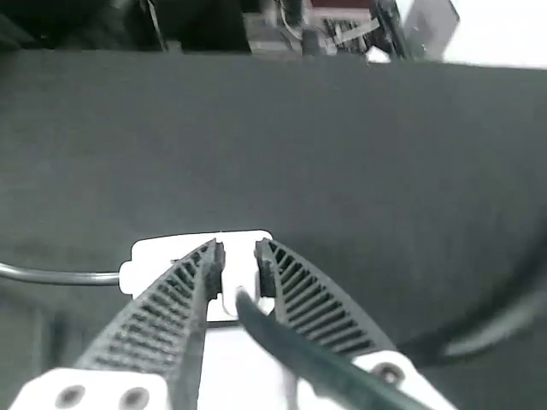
The white corded block at x=159, y=252 and pixel x=39, y=67: which is further from the camera?

pixel x=39, y=67

Pixel x=134, y=354 and pixel x=78, y=215: which is further from the camera?

pixel x=78, y=215

Pixel x=327, y=234 and pixel x=287, y=99: which is further from the camera?

pixel x=287, y=99

Pixel x=61, y=149 and pixel x=474, y=332: which is further from the camera?

pixel x=61, y=149

need distance the white corded block at x=159, y=252 to pixel x=474, y=332
Report lengths in cm.

13.8

